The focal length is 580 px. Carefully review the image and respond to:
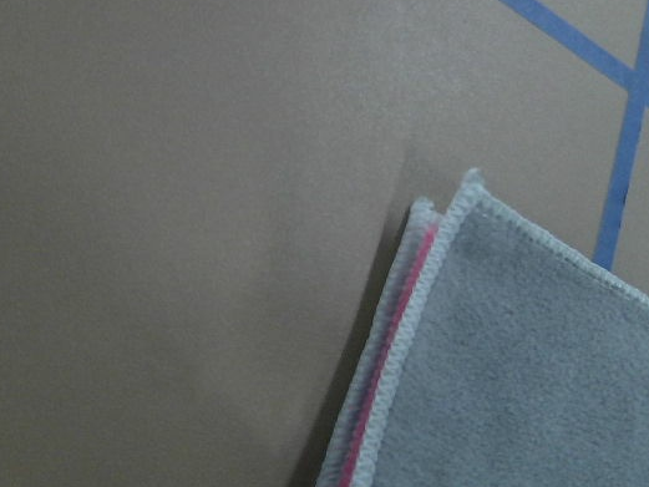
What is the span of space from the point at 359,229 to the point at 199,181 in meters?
0.049

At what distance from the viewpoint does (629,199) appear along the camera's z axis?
22.0 cm

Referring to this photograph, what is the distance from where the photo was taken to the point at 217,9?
165 mm

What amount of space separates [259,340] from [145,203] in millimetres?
48

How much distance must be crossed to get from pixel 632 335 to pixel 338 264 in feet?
0.385

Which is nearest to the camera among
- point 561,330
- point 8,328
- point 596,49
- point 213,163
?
point 8,328

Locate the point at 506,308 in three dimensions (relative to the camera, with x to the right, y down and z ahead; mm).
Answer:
(59, 21, 187)

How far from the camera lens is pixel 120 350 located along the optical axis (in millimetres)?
147

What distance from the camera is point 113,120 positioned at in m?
0.152

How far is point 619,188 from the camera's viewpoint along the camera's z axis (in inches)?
8.61

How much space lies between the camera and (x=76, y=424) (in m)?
0.142

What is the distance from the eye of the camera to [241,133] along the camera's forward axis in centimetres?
16.4

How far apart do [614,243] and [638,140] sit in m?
0.046

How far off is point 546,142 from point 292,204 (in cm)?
10.1

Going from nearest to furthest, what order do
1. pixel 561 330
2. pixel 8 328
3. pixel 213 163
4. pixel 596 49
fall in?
pixel 8 328
pixel 213 163
pixel 561 330
pixel 596 49

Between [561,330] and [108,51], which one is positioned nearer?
[108,51]

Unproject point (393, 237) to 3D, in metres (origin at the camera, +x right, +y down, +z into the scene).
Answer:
(0.021, -0.002, 0.179)

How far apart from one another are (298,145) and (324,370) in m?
0.066

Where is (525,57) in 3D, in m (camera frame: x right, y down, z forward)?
(0.073, -0.068, 0.207)

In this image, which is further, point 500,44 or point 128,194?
point 500,44

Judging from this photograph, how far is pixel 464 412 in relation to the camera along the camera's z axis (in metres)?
0.178

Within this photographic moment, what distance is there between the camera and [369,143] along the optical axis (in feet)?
0.588
